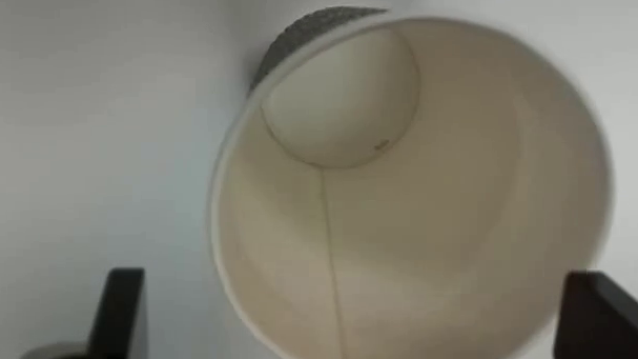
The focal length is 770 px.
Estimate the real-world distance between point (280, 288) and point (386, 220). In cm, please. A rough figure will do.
6 cm.

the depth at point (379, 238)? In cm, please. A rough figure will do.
25 cm.

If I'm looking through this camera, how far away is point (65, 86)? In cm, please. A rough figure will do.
29 cm.

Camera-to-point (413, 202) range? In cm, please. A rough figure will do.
26 cm.

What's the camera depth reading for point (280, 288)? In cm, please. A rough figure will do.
20 cm.

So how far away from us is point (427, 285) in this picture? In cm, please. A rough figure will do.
22 cm.

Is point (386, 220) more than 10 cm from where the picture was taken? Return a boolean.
True

